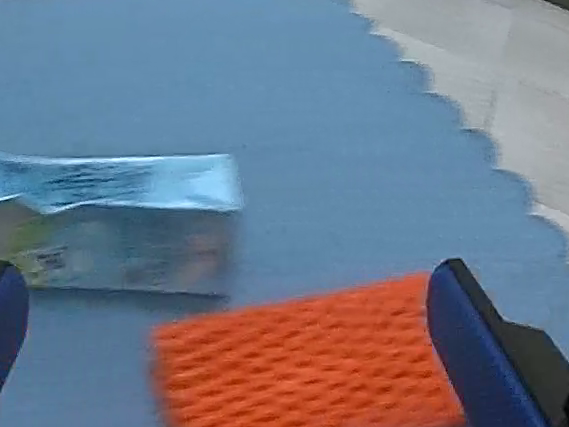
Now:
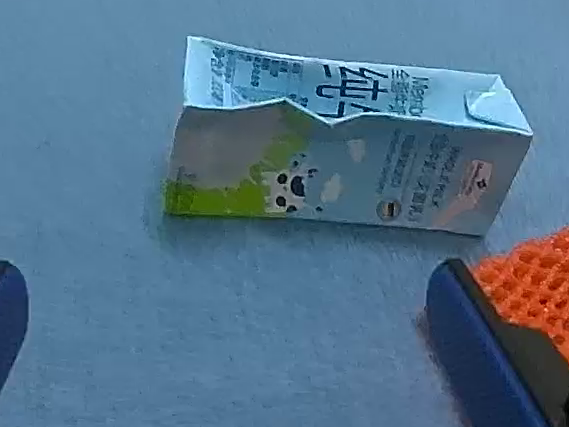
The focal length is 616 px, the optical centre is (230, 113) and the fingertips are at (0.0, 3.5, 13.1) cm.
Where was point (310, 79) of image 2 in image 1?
[41, 176]
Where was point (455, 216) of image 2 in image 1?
[194, 279]
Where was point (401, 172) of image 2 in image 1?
[131, 247]
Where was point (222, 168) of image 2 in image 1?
out of view
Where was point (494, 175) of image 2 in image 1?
[219, 243]
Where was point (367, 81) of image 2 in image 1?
[87, 175]
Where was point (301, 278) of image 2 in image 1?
[67, 336]
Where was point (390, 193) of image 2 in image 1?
[129, 263]
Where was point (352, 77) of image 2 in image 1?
[74, 172]
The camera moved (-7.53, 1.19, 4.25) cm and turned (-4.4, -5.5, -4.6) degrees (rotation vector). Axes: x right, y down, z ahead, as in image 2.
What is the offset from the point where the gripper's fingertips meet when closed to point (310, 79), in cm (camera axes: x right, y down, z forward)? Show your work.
Match in image 1: (41, 176)
Lens distortion: small
Without the rotation = (41, 176) rotated by (4.4, 5.5, 4.6) degrees = (102, 115)
Disparity in x = 102 − 310 = -208 px
Pixels from centre = 102 − 230 = -128 px
Depth = (focal length × move right − pixels from centre × move ahead) / disparity = (616 × (-7.53) − (-128) × 4.25) / (-208) = (-4638.48 − (-544)) / (-208) = -4094.48 / (-208) = 19.7 cm
Right of the camera = (x − centre x) × depth / focal length = (310 − 230) × 19.7 / 616 = 2.6 cm
Down from the camera = (y − centre y) × depth / focal length = (79 − 113) × 19.7 / 616 = -1.1 cm
From the fingertips = (right, down, depth) − fingertips = (2.6, -1.1, 19.7) − (0.0, 3.5, 13.1) = (2.6, -4.6, 6.6) cm
Is that point where the fingertips would close? no
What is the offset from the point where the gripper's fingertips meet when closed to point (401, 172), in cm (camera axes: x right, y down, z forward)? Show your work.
Match in image 1: (131, 247)
Lens distortion: small
Without the rotation = (131, 247) rotated by (4.4, 5.5, 4.6) degrees = (184, 191)
Disparity in x = 184 − 401 = -217 px
Pixels from centre = 184 − 230 = -46 px
Depth = (focal length × move right − pixels from centre × move ahead) / disparity = (616 × (-7.53) − (-46) × 4.25) / (-217) = (-4638.48 − (-195.5)) / (-217) = -4442.98 / (-217) = 20.5 cm
Right of the camera ≈ 5.9 cm
Down from the camera ≈ 2.0 cm
From the fingertips = (right, down, depth) − fingertips = (5.9, 2.0, 20.5) − (0.0, 3.5, 13.1) = (5.9, -1.5, 7.4) cm
Is that point where the fingertips would close? no
